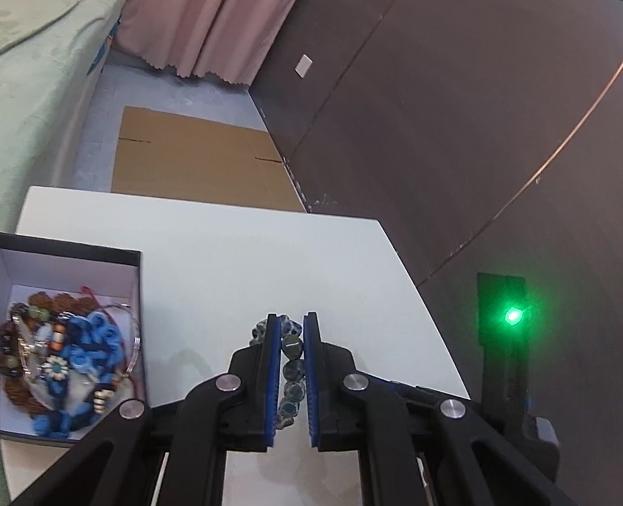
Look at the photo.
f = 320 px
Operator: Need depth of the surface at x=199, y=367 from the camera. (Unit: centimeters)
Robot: ~20.9 cm.
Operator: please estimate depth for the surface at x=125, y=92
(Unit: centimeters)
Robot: ~107.0 cm.
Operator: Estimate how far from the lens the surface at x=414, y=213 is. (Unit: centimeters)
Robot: ~80.0 cm.
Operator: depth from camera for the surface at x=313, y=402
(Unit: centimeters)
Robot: ~7.6 cm.
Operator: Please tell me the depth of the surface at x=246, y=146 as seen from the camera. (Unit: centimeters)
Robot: ~125.0 cm.
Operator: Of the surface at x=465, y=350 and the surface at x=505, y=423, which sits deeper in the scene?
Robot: The surface at x=465, y=350.
